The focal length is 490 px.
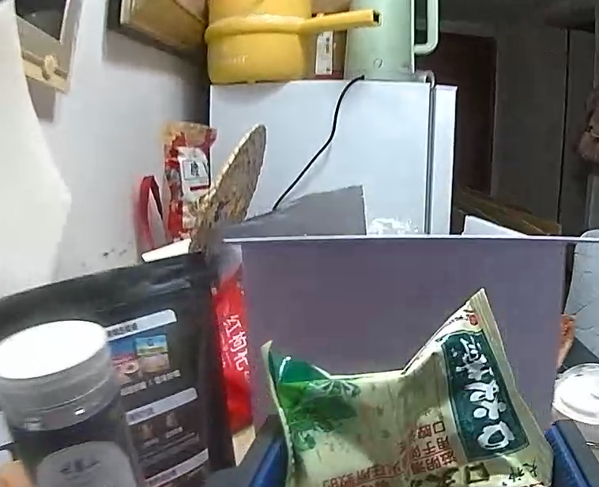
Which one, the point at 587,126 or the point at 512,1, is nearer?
the point at 587,126

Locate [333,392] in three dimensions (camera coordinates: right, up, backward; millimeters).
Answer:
(7, -31, -99)

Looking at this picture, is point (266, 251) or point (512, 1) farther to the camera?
point (512, 1)

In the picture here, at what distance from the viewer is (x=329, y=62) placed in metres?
1.110

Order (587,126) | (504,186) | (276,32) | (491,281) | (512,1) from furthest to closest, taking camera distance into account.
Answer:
(504,186) → (512,1) → (587,126) → (276,32) → (491,281)

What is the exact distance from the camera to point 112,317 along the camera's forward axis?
11.46 inches

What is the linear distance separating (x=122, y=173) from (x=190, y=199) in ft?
0.395

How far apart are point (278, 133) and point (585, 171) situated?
85.57 inches

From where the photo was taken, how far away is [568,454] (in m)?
0.081

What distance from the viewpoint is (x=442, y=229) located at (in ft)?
3.272

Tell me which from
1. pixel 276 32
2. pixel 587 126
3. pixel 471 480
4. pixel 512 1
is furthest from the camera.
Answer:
pixel 512 1

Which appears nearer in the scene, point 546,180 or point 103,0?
point 103,0

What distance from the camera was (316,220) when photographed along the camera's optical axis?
548 millimetres

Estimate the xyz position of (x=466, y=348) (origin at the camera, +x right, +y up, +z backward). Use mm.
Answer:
(38, -24, -104)

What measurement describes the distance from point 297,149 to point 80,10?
0.551 meters

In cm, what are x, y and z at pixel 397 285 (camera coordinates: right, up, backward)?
(6.2, -2.7, -30.6)

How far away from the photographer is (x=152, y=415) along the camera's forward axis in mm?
294

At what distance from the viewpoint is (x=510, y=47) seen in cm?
336.1

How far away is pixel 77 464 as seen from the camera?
6.61 inches

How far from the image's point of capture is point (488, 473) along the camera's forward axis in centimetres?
9.0

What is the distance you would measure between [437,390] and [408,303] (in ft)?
0.687

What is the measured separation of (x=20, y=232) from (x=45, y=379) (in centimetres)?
29.5

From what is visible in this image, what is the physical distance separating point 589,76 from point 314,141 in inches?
95.27
